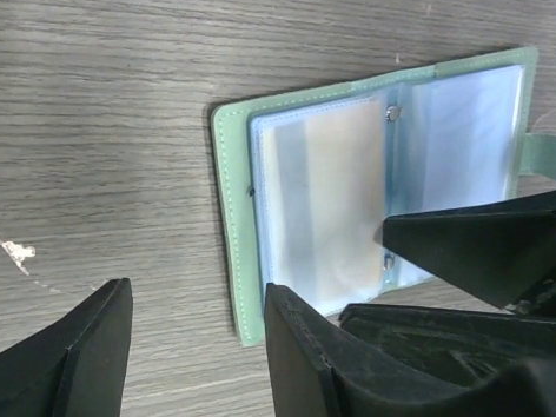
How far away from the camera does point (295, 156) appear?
8.05 inches

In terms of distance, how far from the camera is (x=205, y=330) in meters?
0.215

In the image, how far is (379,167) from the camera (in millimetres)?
224

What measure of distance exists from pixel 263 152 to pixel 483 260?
97 mm

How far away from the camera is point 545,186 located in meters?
0.294

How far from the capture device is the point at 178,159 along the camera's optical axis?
185mm

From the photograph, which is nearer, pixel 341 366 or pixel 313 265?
pixel 341 366

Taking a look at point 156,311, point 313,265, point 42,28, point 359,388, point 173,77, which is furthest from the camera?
point 313,265

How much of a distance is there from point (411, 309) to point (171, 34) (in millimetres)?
120

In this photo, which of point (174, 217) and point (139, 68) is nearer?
point (139, 68)

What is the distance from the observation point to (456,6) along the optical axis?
0.743 ft

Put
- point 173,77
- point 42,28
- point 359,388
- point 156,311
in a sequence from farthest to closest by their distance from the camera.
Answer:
point 156,311 > point 173,77 > point 42,28 > point 359,388

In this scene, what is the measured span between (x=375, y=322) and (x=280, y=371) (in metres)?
0.064

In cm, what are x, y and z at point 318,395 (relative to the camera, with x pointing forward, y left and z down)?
(7.9, -0.6, 2.9)

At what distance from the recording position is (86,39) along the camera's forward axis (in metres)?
0.157

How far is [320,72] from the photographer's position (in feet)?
0.669

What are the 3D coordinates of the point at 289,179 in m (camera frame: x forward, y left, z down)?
(0.206, -0.004, -0.011)

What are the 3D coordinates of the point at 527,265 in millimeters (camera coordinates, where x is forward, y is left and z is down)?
(207, -93, 22)

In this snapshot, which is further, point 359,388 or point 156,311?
point 156,311

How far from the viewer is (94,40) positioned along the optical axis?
159 millimetres

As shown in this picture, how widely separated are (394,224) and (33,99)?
0.148 meters

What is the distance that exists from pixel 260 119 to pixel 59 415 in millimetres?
140
